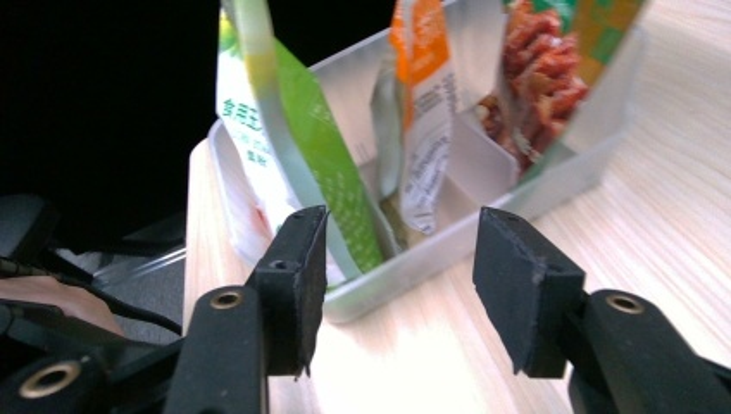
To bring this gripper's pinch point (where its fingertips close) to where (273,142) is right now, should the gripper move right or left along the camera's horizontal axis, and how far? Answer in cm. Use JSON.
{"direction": "left", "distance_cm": 4.3}

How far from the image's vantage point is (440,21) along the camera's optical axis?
0.204 meters

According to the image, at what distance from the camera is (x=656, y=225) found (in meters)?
0.224

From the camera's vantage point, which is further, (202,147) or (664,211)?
(202,147)

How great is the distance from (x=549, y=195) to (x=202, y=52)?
2.790 feet

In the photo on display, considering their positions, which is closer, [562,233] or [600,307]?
[600,307]

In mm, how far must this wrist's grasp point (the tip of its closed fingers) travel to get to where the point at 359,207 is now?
90

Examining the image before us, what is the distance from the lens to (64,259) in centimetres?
115.5

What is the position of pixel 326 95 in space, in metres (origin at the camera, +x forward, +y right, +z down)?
(0.277, -0.028, -0.082)

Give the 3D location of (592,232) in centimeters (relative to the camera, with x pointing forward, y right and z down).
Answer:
(23.2, 14.1, 1.6)

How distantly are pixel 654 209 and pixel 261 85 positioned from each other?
0.792 feet

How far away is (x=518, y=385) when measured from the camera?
0.192m

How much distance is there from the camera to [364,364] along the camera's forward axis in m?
0.220

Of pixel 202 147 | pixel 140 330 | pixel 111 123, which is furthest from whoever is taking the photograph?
pixel 140 330

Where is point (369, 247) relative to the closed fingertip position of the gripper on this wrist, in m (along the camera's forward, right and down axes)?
(0.093, -0.006, 0.016)

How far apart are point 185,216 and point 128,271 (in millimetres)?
305

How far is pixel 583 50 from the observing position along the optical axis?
6.91 inches

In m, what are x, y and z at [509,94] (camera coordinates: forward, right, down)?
(0.246, 0.095, -0.074)

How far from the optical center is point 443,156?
23.2 cm

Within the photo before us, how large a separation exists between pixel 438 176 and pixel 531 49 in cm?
9.4

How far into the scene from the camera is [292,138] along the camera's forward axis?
5.67 inches

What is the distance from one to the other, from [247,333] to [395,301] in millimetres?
188

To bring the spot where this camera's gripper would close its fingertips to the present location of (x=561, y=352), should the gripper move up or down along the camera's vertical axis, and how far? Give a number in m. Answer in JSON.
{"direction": "down", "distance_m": 0.023}

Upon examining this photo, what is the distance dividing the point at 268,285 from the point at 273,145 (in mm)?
81

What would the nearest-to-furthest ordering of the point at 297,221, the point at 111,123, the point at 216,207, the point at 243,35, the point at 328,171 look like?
the point at 297,221
the point at 243,35
the point at 328,171
the point at 216,207
the point at 111,123

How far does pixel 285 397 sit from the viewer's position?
22.1 centimetres

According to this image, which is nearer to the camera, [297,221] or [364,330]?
[297,221]
